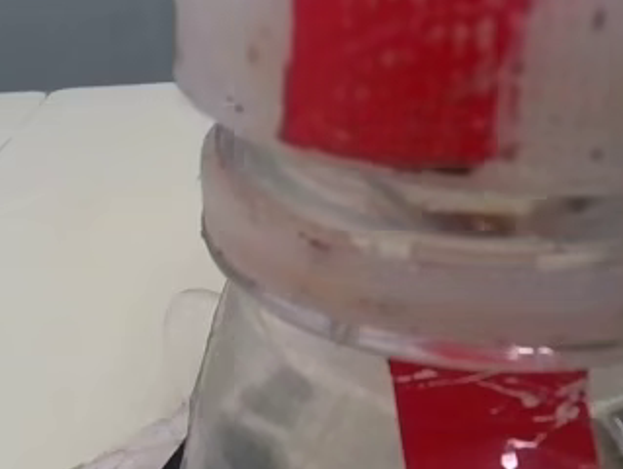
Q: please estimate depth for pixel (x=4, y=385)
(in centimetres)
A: 29.2
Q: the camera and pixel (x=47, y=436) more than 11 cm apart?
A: yes
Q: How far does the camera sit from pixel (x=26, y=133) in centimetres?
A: 51.2
